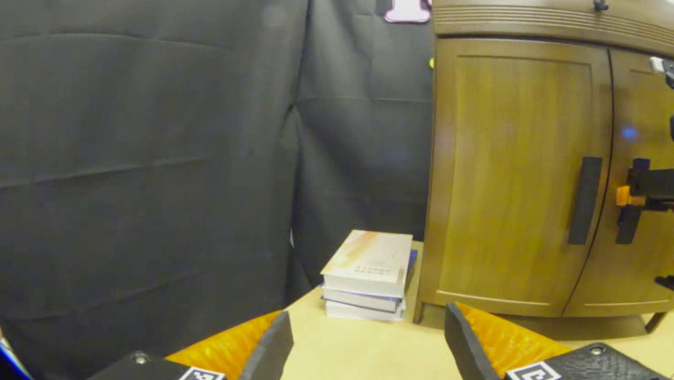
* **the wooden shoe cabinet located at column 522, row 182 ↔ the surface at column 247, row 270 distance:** 35.0 inches
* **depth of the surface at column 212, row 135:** 32.0 inches
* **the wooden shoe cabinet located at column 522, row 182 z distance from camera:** 15.8 inches
